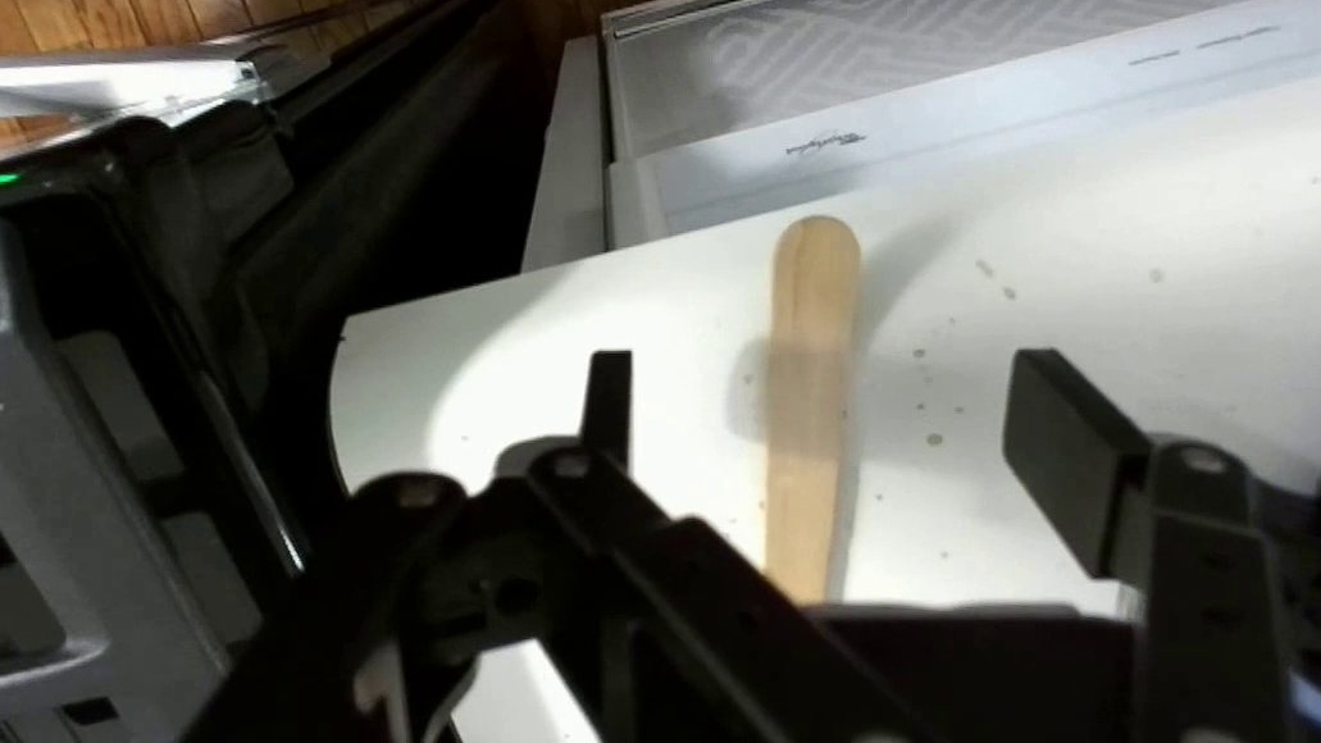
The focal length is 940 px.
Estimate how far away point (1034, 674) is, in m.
0.088
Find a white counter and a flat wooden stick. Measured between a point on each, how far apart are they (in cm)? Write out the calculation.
White counter: at (1183, 282), depth ≈ 18.5 cm
Flat wooden stick: at (809, 383), depth ≈ 18.9 cm
Gap across the image ≈ 7.6 cm
Depth gap = 18.9 - 18.5 = 0.4 cm
Distance = √(gap across the image² + depth gap²) = √(7.6² + 0.4²) = 7.6 cm
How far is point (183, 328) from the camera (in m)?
0.182
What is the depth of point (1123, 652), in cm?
9.0
